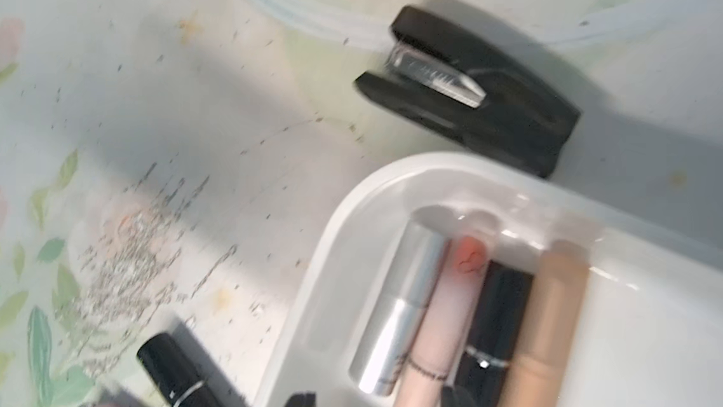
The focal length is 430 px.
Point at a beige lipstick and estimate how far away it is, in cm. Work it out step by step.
Location: (558, 287)
Opposite edges: (515, 348), (567, 362)
Size in pixels = √((567 - 515)² + (362 - 348)²) = 54 px
Actual size ≈ 2.2 cm
Distance = focal length · actual size / size in pixels = 430 · 2.2 / 54 = 17.5 cm
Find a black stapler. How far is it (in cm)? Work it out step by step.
Location: (448, 82)
Opposite edges: (391, 52), (567, 139)
Size in pixels = √((567 - 391)² + (139 - 52)²) = 196 px
Actual size ≈ 9.3 cm
Distance = focal length · actual size / size in pixels = 430 · 9.3 / 196 = 20.4 cm
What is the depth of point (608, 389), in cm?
18.6
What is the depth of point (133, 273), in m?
0.28
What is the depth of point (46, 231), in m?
0.31
